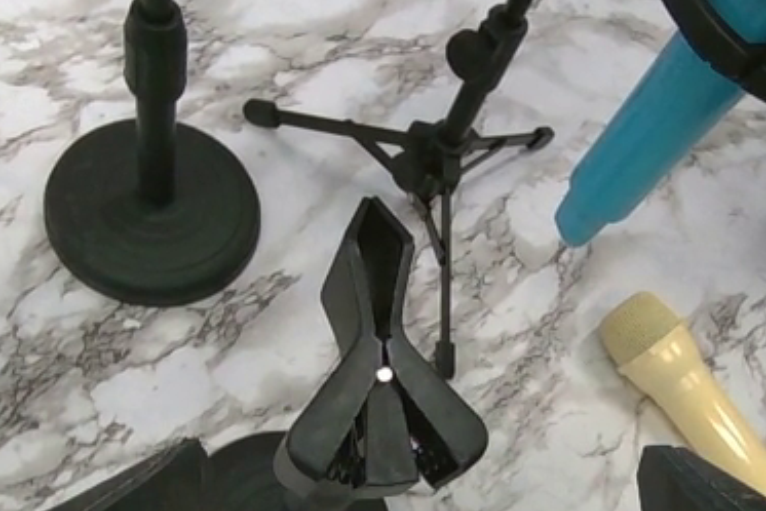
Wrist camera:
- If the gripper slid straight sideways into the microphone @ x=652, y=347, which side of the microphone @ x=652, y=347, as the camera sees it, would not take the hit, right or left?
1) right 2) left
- 1)
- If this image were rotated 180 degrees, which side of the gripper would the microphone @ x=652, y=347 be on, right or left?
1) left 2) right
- 1)
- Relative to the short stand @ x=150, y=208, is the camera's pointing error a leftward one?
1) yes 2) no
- 2)
